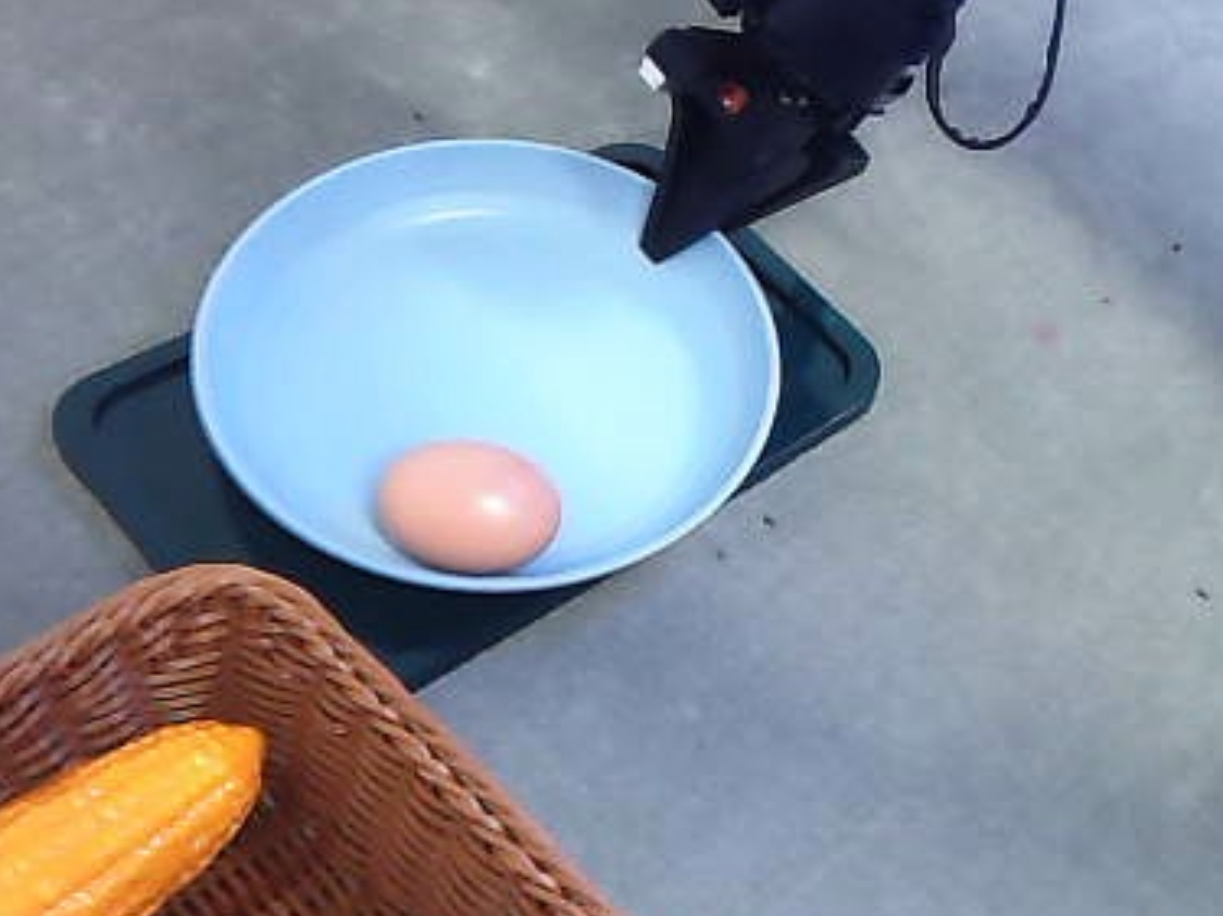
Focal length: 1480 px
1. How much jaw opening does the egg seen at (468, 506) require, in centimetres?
5.9 centimetres
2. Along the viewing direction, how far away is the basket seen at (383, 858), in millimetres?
425 millimetres
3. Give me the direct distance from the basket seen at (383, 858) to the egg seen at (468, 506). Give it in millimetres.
120 millimetres
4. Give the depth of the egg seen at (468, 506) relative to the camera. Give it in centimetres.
48.0 centimetres
